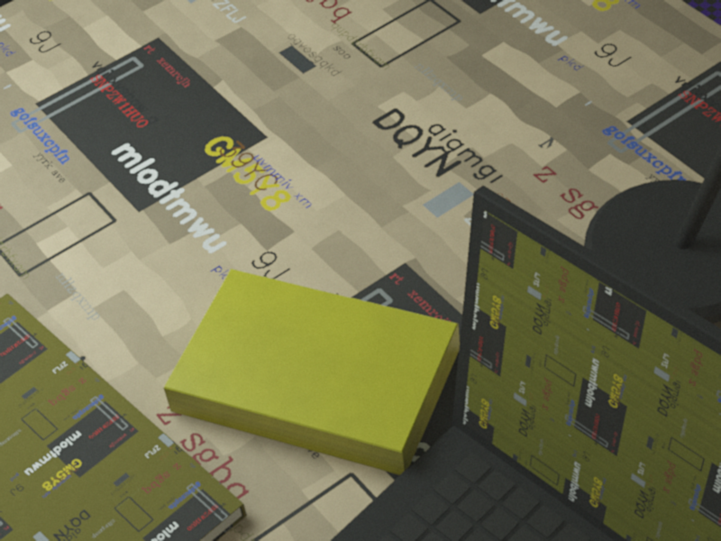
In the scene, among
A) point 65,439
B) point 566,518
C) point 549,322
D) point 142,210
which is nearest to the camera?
point 549,322

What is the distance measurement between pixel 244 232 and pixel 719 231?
1.082 ft

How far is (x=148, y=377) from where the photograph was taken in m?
1.019

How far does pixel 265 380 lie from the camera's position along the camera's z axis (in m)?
0.974

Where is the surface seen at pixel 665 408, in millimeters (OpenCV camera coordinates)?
(159, 72, 804)

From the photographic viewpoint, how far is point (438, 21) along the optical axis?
48.40 inches

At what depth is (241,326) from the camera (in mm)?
1005

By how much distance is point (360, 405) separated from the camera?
95.5cm

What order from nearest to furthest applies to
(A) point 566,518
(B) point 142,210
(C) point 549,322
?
1. (C) point 549,322
2. (A) point 566,518
3. (B) point 142,210

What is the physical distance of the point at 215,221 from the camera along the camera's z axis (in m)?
1.107

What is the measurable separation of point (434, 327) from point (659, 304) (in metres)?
0.244

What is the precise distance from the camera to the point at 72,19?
1272mm

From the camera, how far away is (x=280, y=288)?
1023 mm

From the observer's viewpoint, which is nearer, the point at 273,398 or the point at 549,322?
the point at 549,322

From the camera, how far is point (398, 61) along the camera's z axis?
120.2cm

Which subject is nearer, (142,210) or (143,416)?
(143,416)

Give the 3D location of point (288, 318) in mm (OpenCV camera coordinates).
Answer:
(-47, 31, 1006)

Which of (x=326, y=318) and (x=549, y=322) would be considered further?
(x=326, y=318)

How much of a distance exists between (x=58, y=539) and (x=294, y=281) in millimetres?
247

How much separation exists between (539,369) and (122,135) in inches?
17.62

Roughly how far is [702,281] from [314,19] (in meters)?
0.410

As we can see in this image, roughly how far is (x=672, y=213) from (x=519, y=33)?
0.773ft

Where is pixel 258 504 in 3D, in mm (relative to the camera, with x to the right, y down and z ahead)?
(-63, 144, 947)
